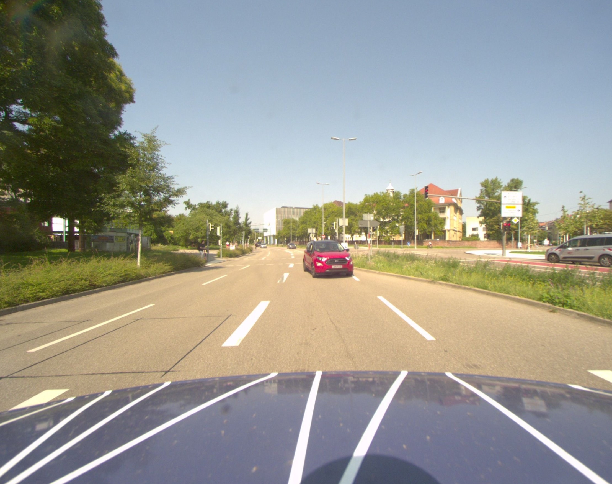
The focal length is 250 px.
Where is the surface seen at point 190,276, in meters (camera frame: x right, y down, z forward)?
(-6.07, 1.82, 13.71)

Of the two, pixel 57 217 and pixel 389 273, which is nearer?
pixel 389 273

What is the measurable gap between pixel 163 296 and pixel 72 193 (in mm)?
10522

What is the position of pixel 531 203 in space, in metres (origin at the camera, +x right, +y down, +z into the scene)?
(65.04, -11.01, 69.04)

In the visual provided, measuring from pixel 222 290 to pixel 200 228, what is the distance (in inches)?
1603

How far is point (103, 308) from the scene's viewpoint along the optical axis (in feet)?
23.9

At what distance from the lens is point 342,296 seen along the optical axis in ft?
25.6

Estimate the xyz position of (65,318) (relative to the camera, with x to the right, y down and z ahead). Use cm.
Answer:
(-577, 185, 640)

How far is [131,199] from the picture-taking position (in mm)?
11797

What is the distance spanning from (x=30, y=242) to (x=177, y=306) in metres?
29.4

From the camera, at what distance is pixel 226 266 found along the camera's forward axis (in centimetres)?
1823

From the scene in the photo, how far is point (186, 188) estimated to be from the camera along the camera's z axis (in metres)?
13.9

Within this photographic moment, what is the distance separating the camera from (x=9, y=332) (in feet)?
18.1

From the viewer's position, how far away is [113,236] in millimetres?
24497

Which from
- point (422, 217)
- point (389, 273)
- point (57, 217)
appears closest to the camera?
point (389, 273)

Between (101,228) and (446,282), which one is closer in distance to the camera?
(446,282)

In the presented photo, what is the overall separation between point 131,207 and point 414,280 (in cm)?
1240

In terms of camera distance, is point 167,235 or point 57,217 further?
point 167,235

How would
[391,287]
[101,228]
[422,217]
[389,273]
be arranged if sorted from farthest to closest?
[422,217]
[101,228]
[389,273]
[391,287]

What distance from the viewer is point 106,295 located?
361 inches

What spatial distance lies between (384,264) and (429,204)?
72.8m

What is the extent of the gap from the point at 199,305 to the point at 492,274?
8767 millimetres

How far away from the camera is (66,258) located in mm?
19837
